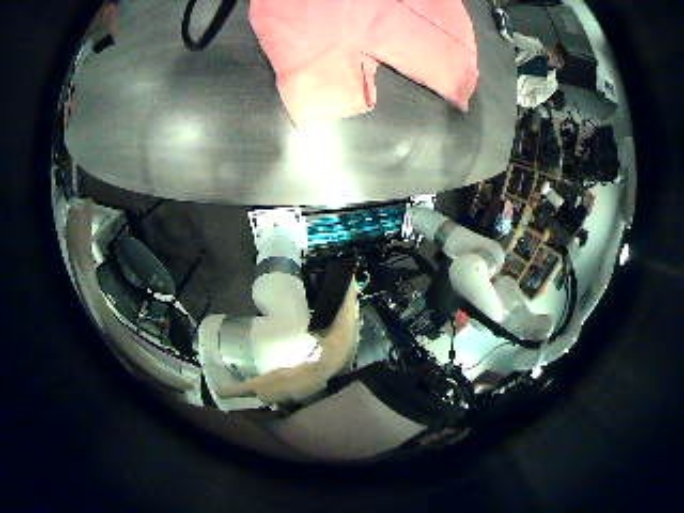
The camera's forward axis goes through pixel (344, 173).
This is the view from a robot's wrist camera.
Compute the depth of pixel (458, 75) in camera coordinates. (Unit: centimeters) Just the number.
32.6

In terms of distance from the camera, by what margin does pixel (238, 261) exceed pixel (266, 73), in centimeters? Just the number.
84.9

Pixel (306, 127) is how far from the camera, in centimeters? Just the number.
24.6

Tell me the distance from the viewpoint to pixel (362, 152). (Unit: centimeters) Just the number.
30.7

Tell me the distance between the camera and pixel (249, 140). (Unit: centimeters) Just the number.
23.3

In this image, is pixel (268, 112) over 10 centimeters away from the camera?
yep

